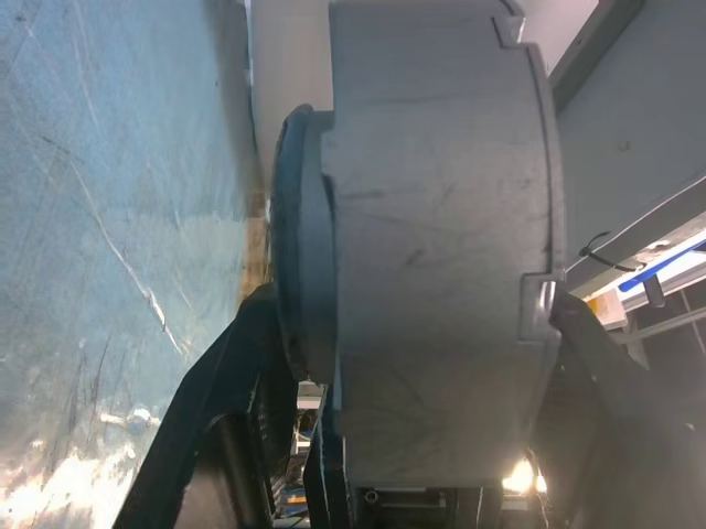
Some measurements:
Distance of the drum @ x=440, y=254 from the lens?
approximately 5.9 cm
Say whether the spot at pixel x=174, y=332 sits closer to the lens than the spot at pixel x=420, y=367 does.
no
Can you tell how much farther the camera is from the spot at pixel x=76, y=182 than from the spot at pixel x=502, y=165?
approximately 10.5 cm
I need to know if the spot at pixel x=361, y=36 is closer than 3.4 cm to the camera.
no
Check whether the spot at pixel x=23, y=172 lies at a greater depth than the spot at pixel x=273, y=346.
yes
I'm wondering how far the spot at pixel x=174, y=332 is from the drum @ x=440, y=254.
approximately 30.2 cm
